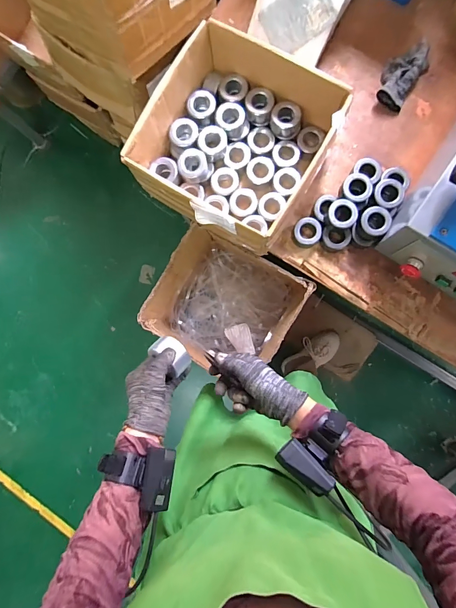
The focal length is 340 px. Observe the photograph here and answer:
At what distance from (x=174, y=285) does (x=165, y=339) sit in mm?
365

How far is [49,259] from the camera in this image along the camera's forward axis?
1.507 m

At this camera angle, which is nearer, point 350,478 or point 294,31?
point 350,478

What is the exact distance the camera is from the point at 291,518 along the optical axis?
351 millimetres

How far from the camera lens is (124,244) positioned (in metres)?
1.450

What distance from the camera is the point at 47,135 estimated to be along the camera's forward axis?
4.833ft

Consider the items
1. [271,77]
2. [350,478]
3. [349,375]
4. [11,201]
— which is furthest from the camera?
[11,201]

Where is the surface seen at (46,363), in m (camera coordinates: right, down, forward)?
(-0.785, 0.254, 1.455)

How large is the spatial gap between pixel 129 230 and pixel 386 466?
131.8cm

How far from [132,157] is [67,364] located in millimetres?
1093

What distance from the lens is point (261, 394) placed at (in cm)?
45.5

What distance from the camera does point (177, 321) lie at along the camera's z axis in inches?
37.99

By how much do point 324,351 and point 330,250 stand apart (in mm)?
625

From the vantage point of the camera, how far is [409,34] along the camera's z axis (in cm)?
75.6

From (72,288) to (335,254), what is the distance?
3.876ft

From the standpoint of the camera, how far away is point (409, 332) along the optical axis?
746 millimetres

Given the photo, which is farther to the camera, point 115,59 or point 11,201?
point 11,201

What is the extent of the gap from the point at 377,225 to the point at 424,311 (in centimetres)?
21.7

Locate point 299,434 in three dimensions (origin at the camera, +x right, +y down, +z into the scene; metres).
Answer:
(0.092, 0.168, 0.440)

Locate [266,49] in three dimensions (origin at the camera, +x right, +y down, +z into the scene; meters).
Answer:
(0.075, -0.493, 0.653)

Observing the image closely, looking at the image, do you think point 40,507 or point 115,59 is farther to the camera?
point 40,507

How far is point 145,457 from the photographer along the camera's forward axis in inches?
17.07

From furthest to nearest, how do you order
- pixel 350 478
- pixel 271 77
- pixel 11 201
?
pixel 11 201
pixel 271 77
pixel 350 478
